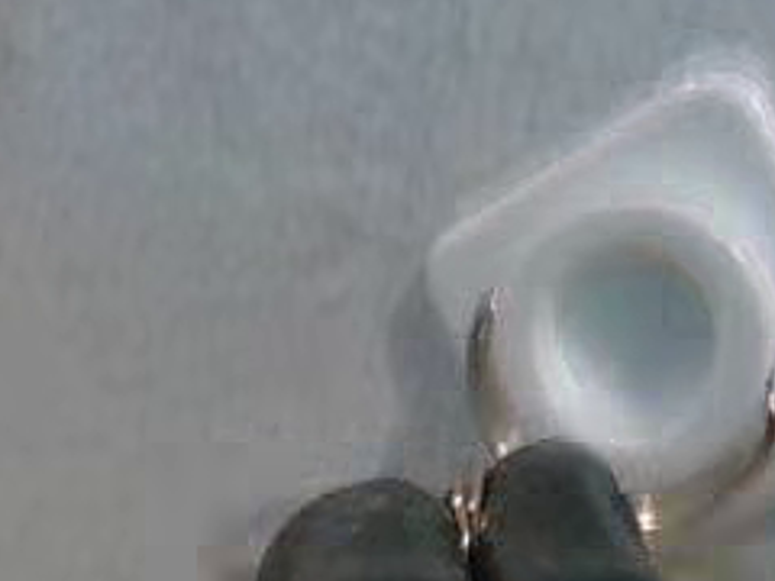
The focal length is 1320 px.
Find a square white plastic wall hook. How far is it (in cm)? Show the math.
Position in the image: (663, 275)
Endpoints: (579, 144), (762, 510)
Size in the image = sqrt((762 - 579)**2 + (510 - 144)**2) = 409 px
Real size ~ 4.1 cm
Distance from the camera = focal length * real size / size in the image = 1320 * 4.1 / 409 = 13.2 cm
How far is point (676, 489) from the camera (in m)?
0.128
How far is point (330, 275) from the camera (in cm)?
15.6
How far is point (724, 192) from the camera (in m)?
0.124
